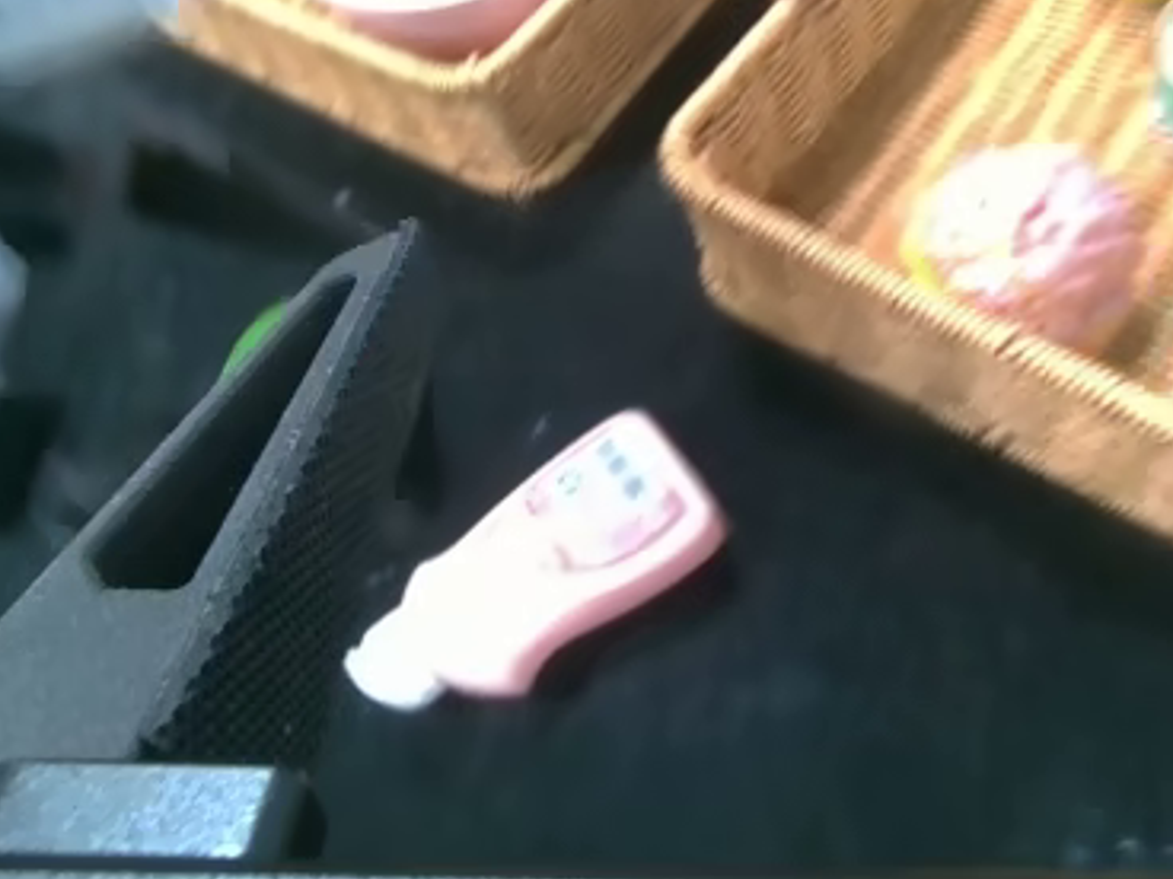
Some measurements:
**Question:** Is the breadth of the bottle smaller than 80 mm? Write 1 for yes and 0 for no.
**Answer:** 1

**Question:** Check the length of the bottle.
**Answer:** 116 mm

**Question:** What's the distance to the bottle from the camera position?
**Answer:** 309 mm

